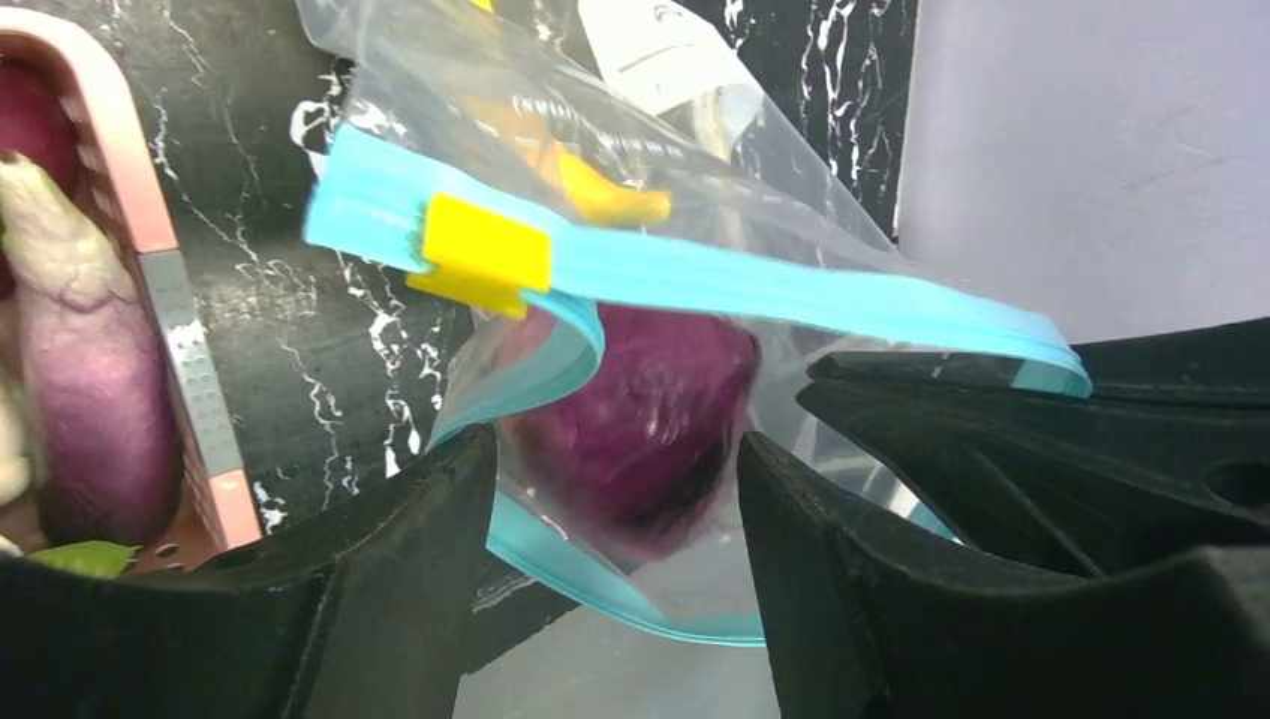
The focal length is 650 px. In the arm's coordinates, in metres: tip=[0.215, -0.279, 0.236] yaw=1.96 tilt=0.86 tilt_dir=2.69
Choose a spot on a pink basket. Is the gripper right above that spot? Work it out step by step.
Pink basket: at (45, 41)
Where the gripper would land: (613, 442)
Gap right in the picture ≈ -0.079 m
Gap up in the picture ≈ 0.090 m
Picture right, in the arm's axes = (cos(yaw), sin(yaw)) = (cos(1.96), sin(1.96)) = (-0.379, 0.925)
Picture up, in the arm's axes = (-sin(yaw), cos(yaw)) = (-0.925, -0.379)
Move = gap right * picture right + gap up * picture up = -0.079 * (-0.379, 0.925) + 0.090 * (-0.925, -0.379) = (-0.053, -0.107) m
Target = tip + move = (0.215, -0.279) + (-0.053, -0.107) = (0.162, -0.386) m
Length of the move = sqrt((-0.053)^2 + (-0.107)^2) = 0.119 m
Lined up (within 0.02 m)? 0.119 >= 0.02, so no
